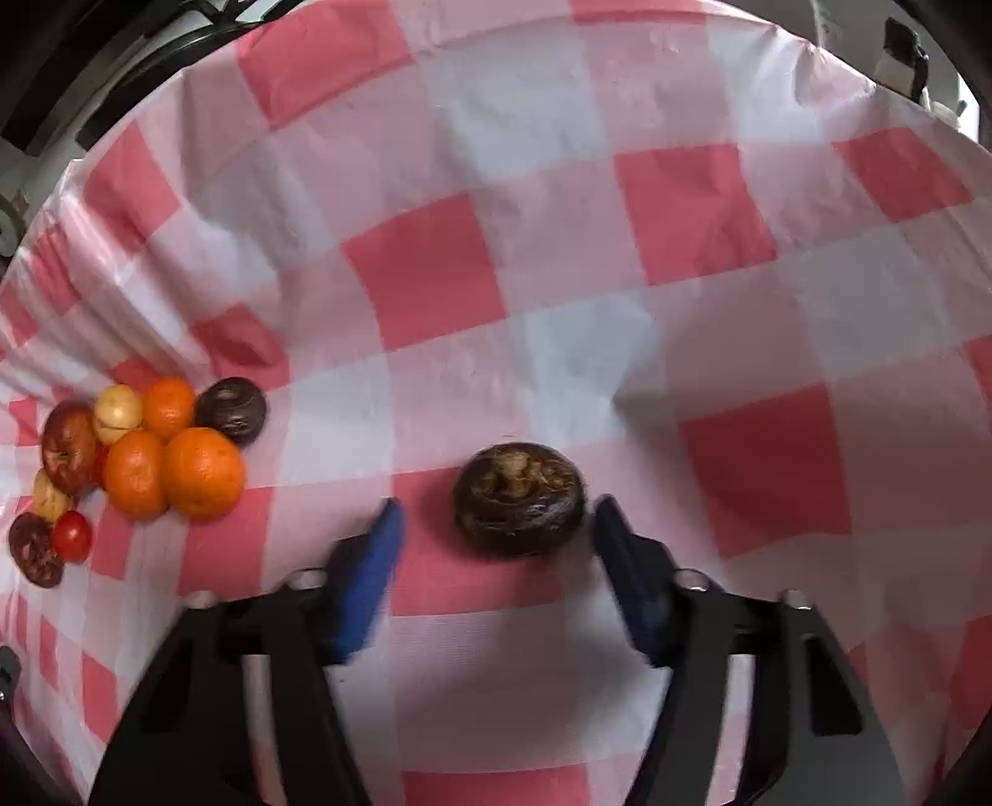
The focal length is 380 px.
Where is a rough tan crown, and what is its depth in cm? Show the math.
Position in the image: (514, 470)
Endpoints: (490, 470), (569, 482)
Apparent size = √((569 − 490)² + (482 − 470)²) = 80 px
Actual size ≈ 2.4 cm
Distance from the camera = focal length × actual size ÷ apparent size = 380 × 2.4 ÷ 80 = 11.4 cm
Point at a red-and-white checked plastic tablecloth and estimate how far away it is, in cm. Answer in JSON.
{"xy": [713, 205], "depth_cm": 11.5}
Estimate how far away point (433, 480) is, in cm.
13.9
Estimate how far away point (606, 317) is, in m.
0.139
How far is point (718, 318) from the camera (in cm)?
12.0
